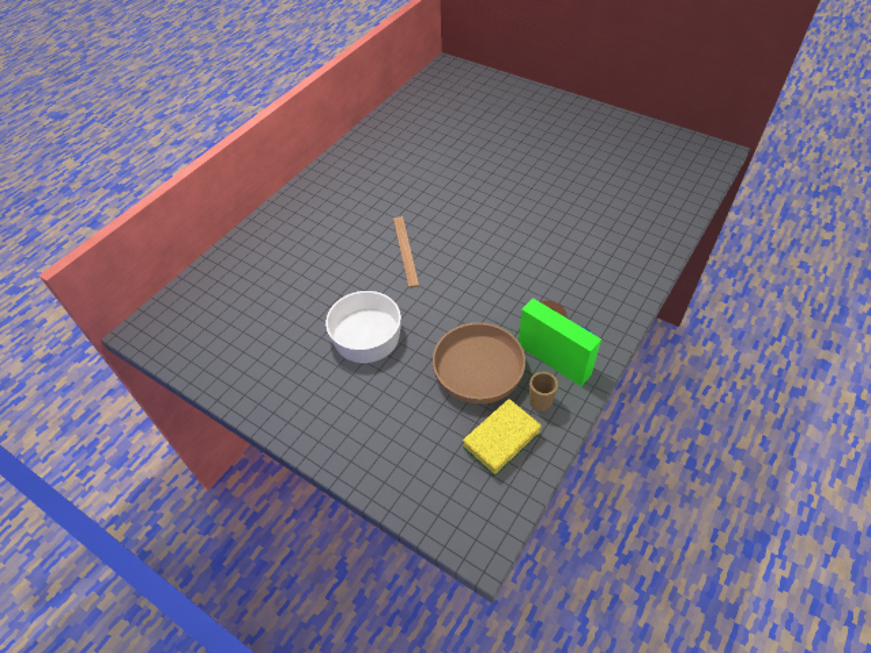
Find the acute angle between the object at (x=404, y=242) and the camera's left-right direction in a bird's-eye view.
About 79 deg
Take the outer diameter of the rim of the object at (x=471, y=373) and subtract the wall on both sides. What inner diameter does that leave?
About 14.0 centimetres
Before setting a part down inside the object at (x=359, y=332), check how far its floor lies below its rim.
About 3.9 centimetres
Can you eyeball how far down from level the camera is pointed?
About 52 deg
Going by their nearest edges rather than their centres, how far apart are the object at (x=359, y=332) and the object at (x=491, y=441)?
About 20.3 centimetres
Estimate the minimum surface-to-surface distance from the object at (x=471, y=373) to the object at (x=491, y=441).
About 0.9 centimetres
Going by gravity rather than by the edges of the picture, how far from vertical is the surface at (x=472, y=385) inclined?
About 90 deg
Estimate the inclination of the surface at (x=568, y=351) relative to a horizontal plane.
About 90 deg
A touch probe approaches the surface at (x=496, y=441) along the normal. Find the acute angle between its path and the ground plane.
About 90 deg
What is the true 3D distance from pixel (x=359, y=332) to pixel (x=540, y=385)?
About 31.8 centimetres
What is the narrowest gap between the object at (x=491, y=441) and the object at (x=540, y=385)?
About 2.3 centimetres
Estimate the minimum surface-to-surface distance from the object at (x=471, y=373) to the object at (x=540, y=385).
About 1.9 centimetres
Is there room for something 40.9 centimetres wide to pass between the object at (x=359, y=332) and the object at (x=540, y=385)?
No
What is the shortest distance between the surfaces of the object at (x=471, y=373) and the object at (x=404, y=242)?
About 13.9 centimetres
